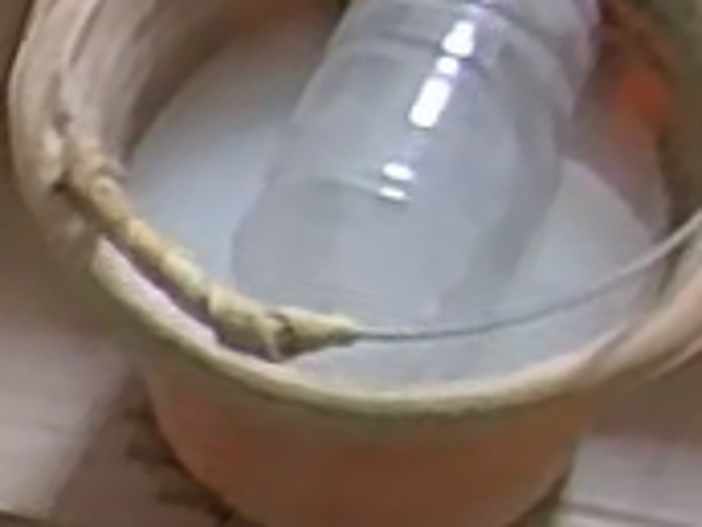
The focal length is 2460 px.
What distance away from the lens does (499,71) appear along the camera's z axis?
2.615ft

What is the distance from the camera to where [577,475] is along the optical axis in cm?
89.3

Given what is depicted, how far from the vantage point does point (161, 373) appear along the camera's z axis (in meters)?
0.873

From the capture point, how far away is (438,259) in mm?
778

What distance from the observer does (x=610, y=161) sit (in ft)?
2.787

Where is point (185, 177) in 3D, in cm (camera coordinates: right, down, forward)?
(-5.4, -2.8, 79.7)

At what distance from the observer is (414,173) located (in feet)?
2.520

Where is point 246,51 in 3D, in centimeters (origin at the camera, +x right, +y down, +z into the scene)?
(-3.6, -7.4, 85.9)

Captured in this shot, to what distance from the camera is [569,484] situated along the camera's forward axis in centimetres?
88.9

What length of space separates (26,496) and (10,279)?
0.086 meters

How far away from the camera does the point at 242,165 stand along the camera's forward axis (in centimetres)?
78.6

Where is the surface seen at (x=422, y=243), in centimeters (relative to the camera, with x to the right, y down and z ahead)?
(2.2, -0.6, 77.6)

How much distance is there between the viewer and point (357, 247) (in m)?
0.768
